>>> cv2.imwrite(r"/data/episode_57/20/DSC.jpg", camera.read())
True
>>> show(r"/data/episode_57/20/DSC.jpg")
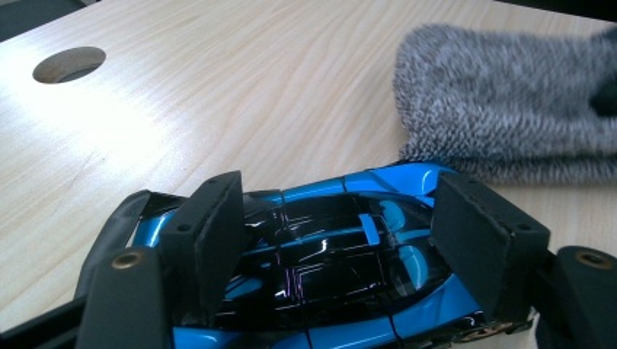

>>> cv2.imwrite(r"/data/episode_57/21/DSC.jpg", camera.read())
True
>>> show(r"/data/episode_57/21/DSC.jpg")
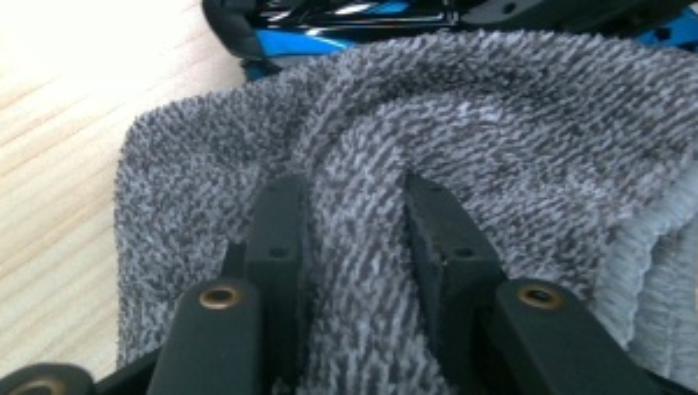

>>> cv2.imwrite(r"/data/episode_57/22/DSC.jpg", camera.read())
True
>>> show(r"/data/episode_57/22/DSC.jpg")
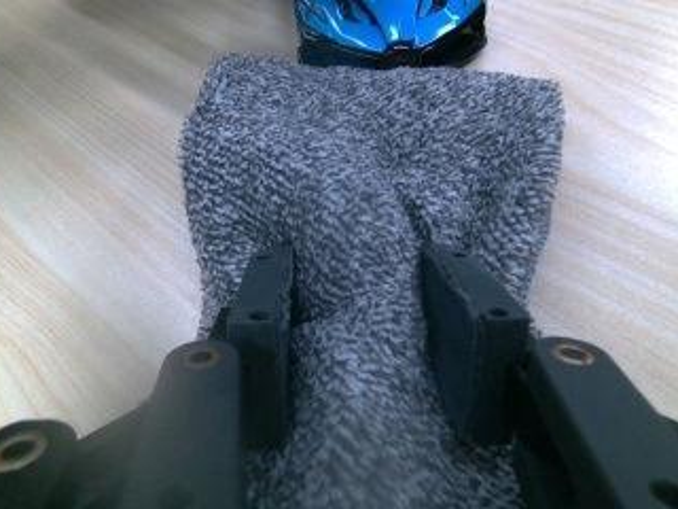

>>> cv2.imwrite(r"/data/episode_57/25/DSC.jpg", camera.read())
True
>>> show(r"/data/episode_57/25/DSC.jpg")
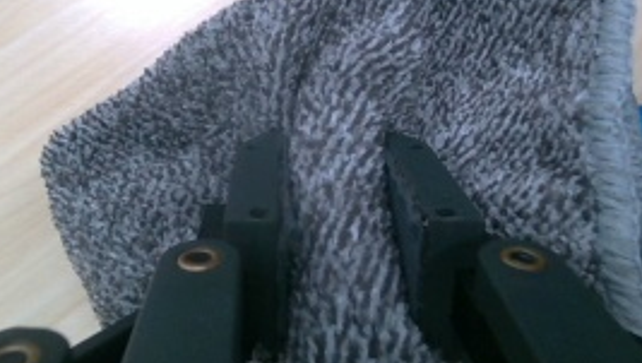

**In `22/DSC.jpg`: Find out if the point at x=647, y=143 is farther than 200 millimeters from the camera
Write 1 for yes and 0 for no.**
0

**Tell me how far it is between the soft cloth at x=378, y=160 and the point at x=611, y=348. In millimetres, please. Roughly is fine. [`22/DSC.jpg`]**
75 millimeters

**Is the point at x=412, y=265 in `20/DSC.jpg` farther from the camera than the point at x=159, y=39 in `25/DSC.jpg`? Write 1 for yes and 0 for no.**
0

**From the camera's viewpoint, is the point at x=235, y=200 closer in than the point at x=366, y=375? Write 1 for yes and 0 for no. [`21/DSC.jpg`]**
0

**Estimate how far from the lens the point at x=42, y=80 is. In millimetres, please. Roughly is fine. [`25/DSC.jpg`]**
187 millimeters

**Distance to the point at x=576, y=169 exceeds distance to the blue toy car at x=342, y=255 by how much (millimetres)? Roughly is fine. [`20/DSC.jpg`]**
53 millimeters

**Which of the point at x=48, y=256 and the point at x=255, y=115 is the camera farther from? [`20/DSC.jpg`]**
the point at x=255, y=115

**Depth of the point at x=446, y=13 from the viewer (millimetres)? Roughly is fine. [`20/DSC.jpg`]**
265 millimeters

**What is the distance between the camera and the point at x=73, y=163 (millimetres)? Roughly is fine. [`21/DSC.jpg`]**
140 millimeters

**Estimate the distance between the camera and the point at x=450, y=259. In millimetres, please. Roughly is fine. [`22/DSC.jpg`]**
89 millimeters

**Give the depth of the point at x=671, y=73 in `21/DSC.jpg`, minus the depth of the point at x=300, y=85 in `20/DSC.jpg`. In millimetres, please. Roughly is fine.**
-119 millimeters

